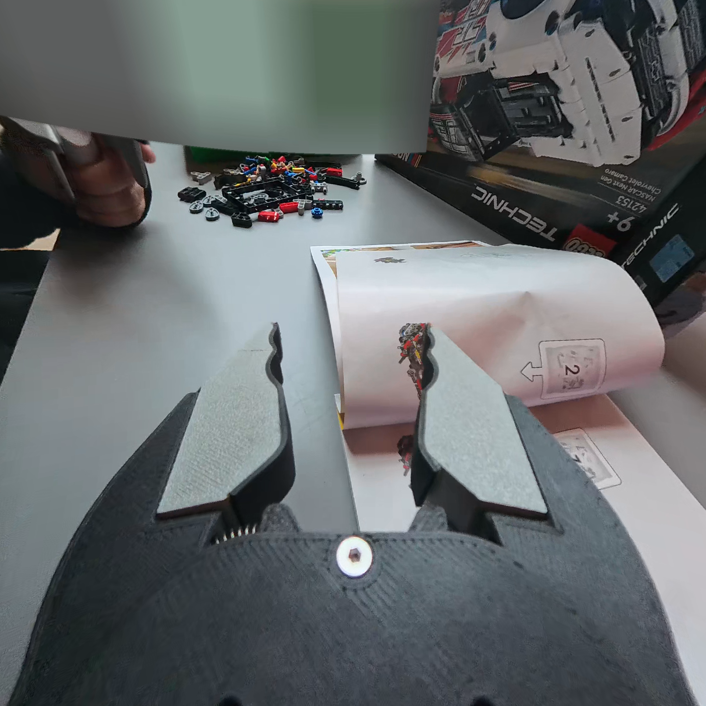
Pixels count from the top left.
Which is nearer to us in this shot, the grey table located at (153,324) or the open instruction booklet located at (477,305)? The nearer one is the open instruction booklet.
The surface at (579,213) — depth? Looks like 28.5 centimetres.
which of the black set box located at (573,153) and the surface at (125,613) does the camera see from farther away The black set box located at (573,153) is further away.
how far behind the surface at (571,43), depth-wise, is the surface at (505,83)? The surface at (505,83) sits 5.2 centimetres further back.
